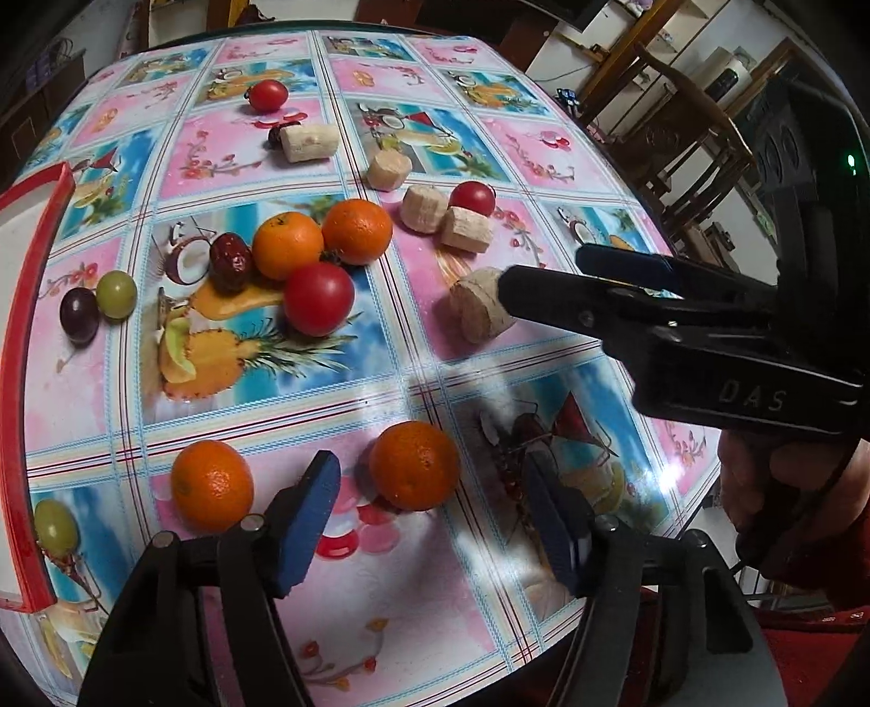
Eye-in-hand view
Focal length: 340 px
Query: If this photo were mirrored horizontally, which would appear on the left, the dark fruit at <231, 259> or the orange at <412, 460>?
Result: The orange
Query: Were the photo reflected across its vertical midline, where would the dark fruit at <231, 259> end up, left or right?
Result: Right
